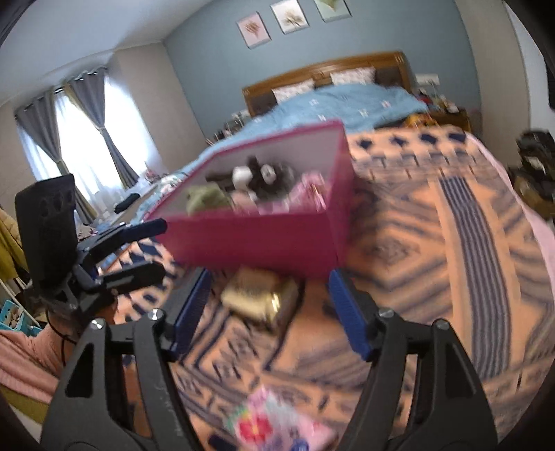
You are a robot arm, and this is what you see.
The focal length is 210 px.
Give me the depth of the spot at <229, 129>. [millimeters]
2526 millimeters.

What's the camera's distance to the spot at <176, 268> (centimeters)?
35.1 centimeters.

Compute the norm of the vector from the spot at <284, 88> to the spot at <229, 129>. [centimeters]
93.9 centimeters.

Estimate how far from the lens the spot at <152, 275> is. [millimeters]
130 millimeters.

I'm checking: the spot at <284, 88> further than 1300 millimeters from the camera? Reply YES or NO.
YES.

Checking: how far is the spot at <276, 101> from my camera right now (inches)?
81.7 inches.

